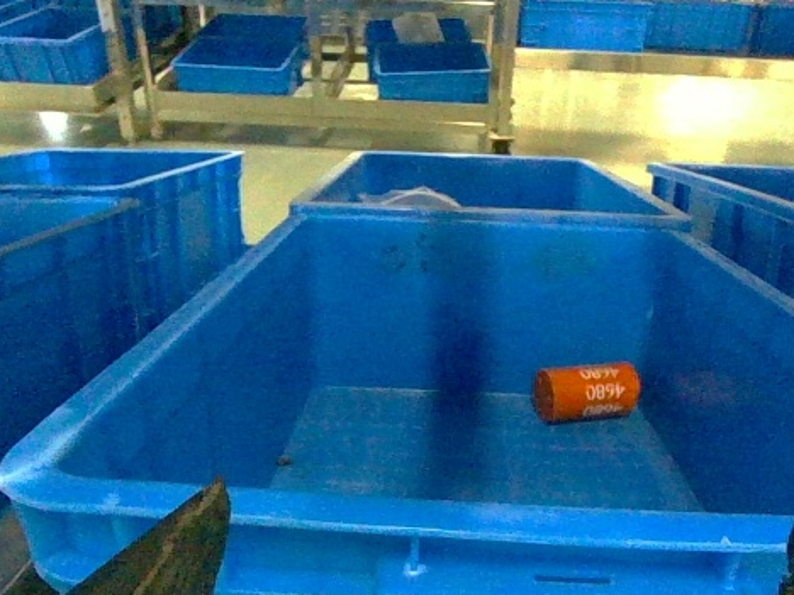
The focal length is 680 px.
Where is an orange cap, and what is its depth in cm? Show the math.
Pixel: (592, 390)
Edge pixels: (533, 396), (639, 387)
Size in the image = √((639 − 533)² + (396 − 387)²) = 106 px
Physical size ≈ 8.7 cm
Distance = focal length × physical size ÷ size in the image = 680 × 8.7 ÷ 106 = 55.8 cm
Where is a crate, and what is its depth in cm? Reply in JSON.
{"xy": [470, 565], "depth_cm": 17.8}
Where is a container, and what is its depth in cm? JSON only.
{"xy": [772, 217], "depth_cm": 63.2}
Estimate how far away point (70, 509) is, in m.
0.18
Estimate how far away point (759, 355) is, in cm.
38.0
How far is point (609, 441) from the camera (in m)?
0.54
